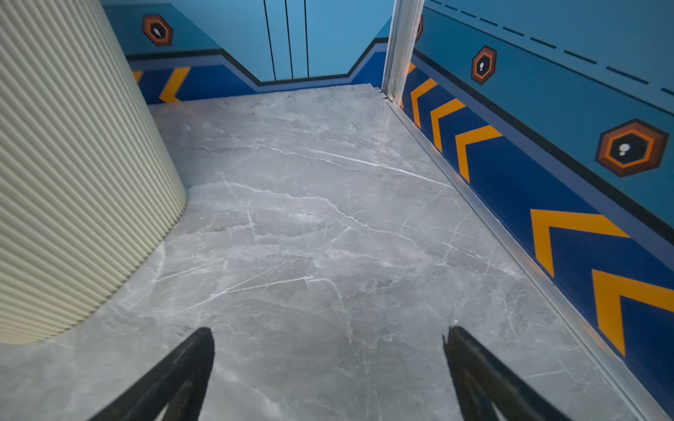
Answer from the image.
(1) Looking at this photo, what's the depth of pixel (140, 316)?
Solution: 21.5 cm
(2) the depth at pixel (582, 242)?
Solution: 25.7 cm
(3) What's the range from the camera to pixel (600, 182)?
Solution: 23.5 cm
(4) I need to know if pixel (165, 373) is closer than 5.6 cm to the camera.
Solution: no
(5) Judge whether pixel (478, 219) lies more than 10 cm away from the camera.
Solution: yes
